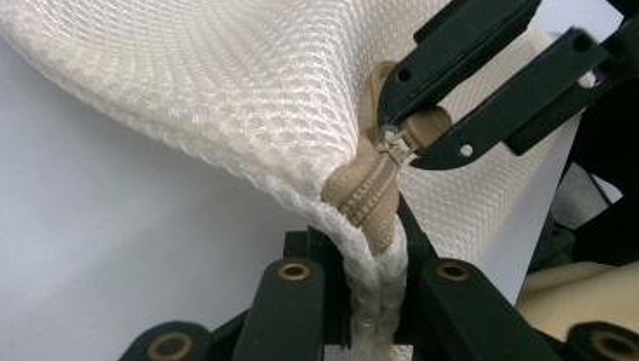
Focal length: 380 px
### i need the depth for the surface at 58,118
approximately 4.6 in

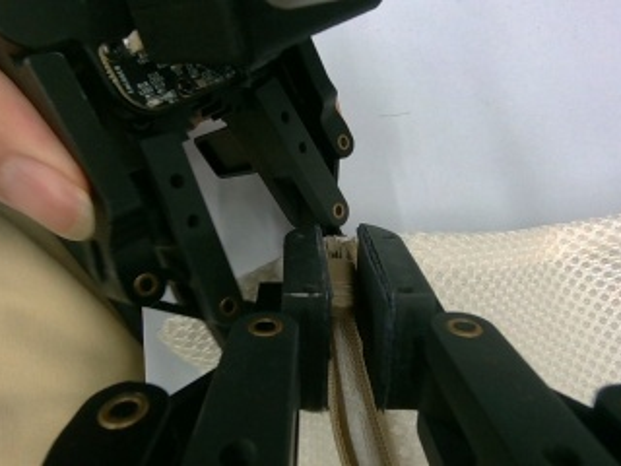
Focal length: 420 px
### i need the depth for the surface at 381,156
approximately 7.2 in

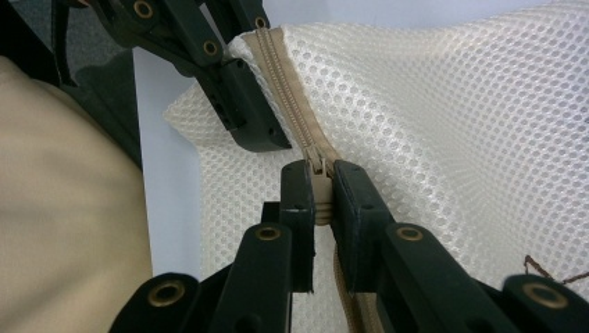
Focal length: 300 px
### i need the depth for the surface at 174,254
approximately 5.9 in

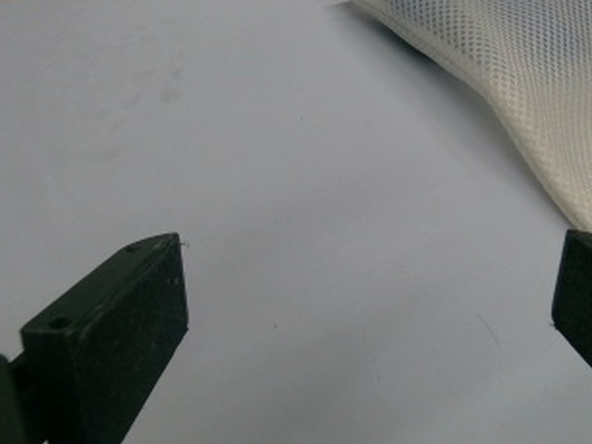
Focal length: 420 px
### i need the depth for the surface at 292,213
approximately 7.6 in

